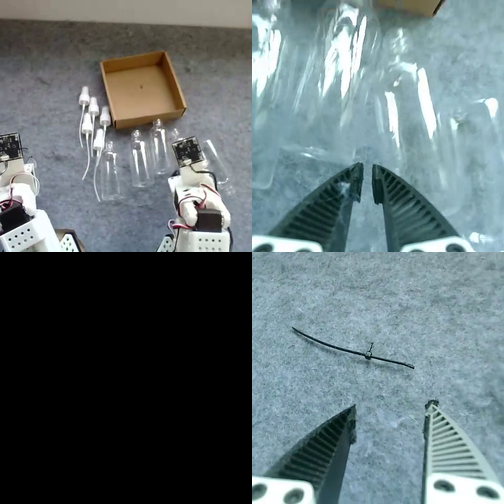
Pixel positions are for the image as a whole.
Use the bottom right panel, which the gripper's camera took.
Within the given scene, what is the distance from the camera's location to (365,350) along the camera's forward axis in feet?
0.589

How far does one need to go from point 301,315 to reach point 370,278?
0.066 metres

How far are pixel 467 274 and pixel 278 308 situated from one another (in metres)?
0.160

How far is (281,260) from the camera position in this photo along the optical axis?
0.226 meters

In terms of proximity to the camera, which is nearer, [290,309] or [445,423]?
[445,423]

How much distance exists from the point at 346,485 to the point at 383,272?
0.166 metres

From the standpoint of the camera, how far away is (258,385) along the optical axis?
187 mm

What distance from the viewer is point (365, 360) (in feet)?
0.581

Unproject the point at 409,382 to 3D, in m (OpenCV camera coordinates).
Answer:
(0.022, 0.003, 0.165)

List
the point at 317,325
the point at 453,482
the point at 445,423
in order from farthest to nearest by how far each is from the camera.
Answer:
the point at 317,325, the point at 445,423, the point at 453,482

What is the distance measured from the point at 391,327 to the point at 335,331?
0.151 ft

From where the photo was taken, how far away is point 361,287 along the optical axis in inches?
7.81

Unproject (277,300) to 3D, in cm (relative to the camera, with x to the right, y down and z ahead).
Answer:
(-9.2, -7.1, 21.2)

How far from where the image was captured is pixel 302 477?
0.082 metres

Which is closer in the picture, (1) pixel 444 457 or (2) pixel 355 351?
(1) pixel 444 457

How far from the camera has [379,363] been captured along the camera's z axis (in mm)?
174

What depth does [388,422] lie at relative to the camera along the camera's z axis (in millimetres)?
159
